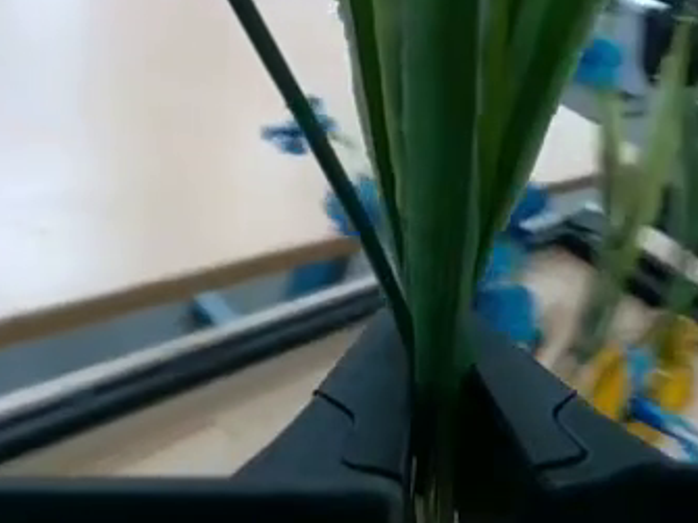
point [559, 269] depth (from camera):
705 millimeters.
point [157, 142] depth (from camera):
697 millimeters.
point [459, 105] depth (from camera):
72 millimeters.
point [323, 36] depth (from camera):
1136 millimeters.
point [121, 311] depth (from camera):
515 millimeters.
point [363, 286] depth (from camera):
569 millimeters.
